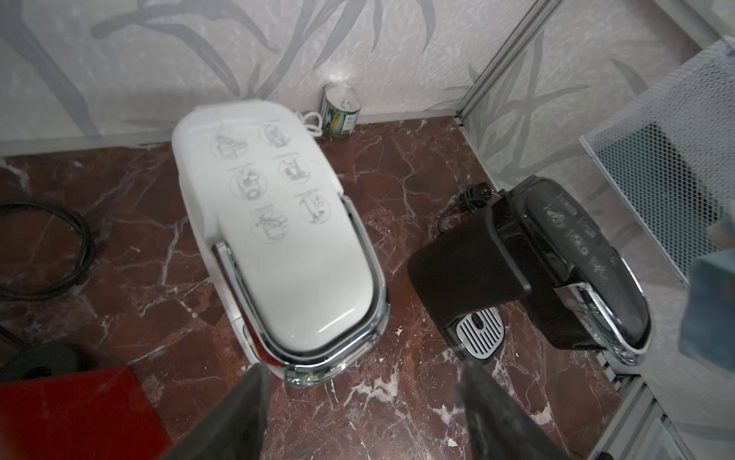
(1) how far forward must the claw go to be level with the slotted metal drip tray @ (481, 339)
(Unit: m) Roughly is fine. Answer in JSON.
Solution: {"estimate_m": 0.25}
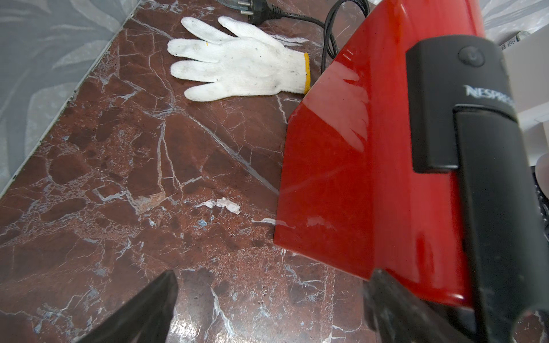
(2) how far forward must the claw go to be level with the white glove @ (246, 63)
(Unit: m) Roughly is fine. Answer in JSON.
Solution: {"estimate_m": 0.27}
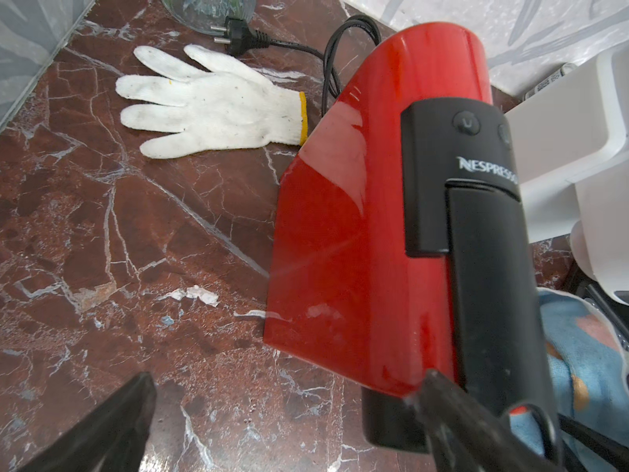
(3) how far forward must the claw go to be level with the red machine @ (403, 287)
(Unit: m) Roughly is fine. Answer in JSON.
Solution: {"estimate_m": 0.03}
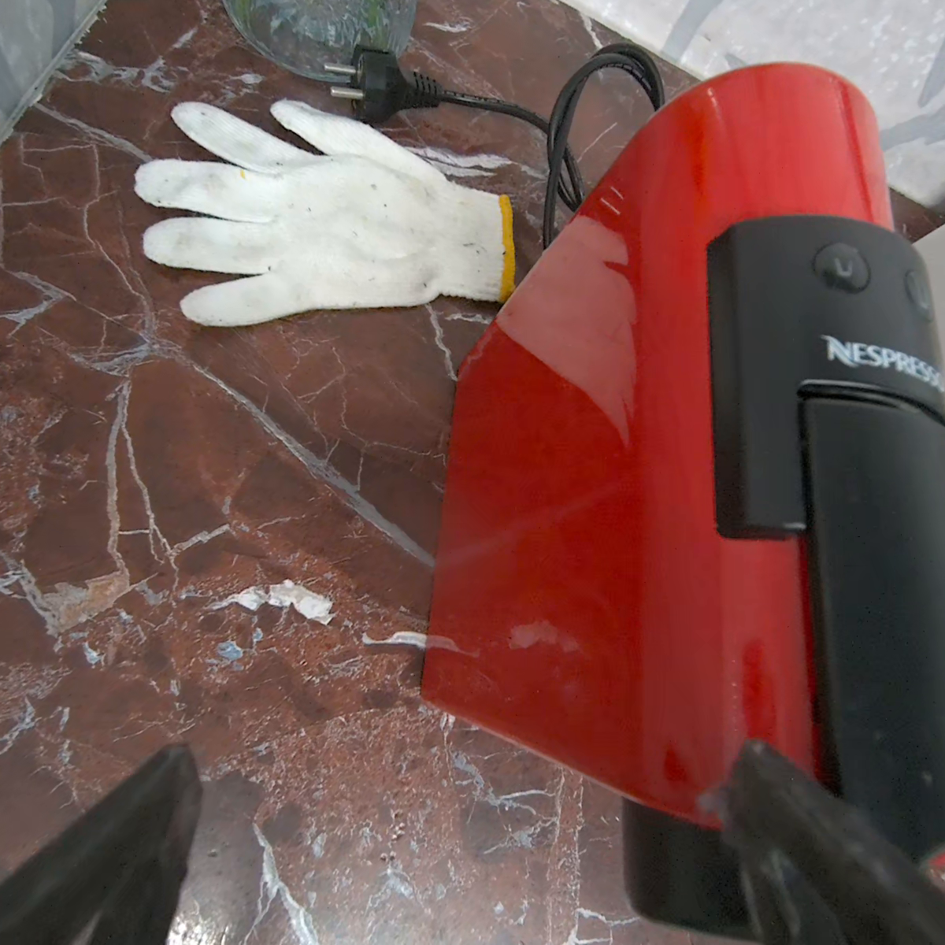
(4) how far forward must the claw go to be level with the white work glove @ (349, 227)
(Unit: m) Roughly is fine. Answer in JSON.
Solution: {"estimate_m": 0.27}
